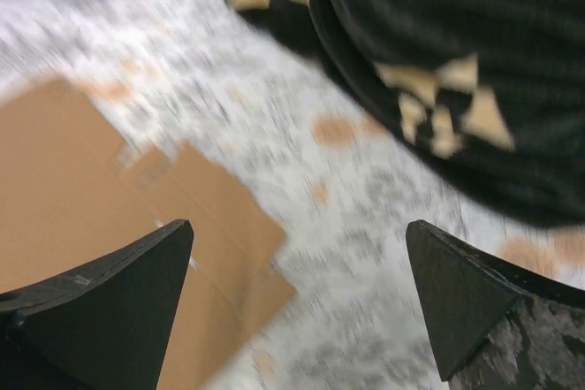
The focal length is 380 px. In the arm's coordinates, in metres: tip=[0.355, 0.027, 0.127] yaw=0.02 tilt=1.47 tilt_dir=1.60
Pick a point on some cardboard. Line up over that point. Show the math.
Cardboard: at (38, 197)
Going straight down, the gripper lands at: (309, 317)
Error right in the image ≈ -0.226 m
Error up in the image ≈ 0.098 m
Image right, in the arm's axes = (cos(yaw), sin(yaw)) = (cos(0.02), sin(0.02)) = (1.000, 0.020)
Image up, in the arm's axes = (-sin(yaw), cos(yaw)) = (-0.020, 1.000)
Move = error right * image right + error up * image up = -0.226 * (1.000, 0.020) + 0.098 * (-0.020, 1.000) = (-0.228, 0.093) m
Goal = tip + move = (0.355, 0.027) + (-0.228, 0.093) = (0.127, 0.120) m
Distance to move = sqrt((-0.228)^2 + 0.093^2) = 0.246 m
Lined up before moving (within 0.02 m)? 0.246 >= 0.02, so no
